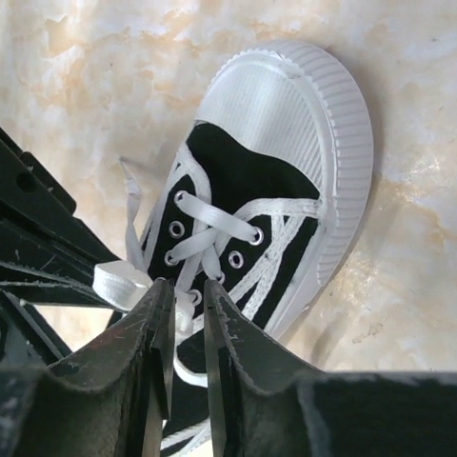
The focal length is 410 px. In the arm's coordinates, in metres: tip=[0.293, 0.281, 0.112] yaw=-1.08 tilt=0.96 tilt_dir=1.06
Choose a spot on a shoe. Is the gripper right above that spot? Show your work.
Shoe: at (254, 221)
Where the gripper would land: (258, 266)
Offset right in the picture ≈ -0.003 m
Offset up in the picture ≈ 0.021 m
Picture right, in the arm's axes = (cos(yaw), sin(yaw)) = (cos(-1.08), sin(-1.08)) = (0.471, -0.882)
Picture up, in the arm's axes = (-sin(yaw), cos(yaw)) = (0.882, 0.471)
Move = offset right · picture right + offset up · picture up = -0.003 · (0.471, -0.882) + 0.021 · (0.882, 0.471) = (0.017, 0.013) m
New position = tip + move = (0.293, 0.281) + (0.017, 0.013) = (0.310, 0.294) m
Distance to move = √(0.017² + 0.013²) = 0.021 m
Lined up (within 0.02 m)? 0.021 ≥ 0.02, so no
